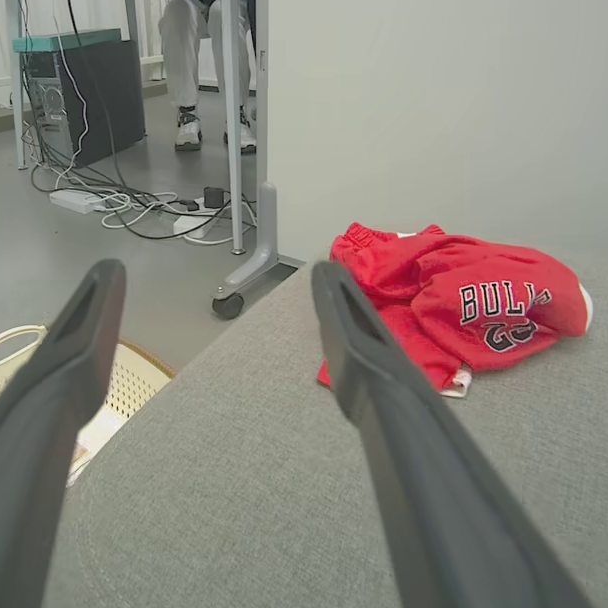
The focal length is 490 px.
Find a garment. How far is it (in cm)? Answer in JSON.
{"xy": [480, 302], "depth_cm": 30.9}
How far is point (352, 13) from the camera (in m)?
0.810
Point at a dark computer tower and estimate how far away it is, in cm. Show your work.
Location: (102, 62)
Endpoints: (75, 40), (101, 158)
Size in pixels = √((101 - 75)² + (158 - 40)²) = 121 px
Physical size ≈ 45.2 cm
Depth = focal length × physical size / size in pixels = 490 × 45.2 / 121 = 183.0 cm
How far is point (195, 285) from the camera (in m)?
1.158
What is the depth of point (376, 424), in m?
0.071
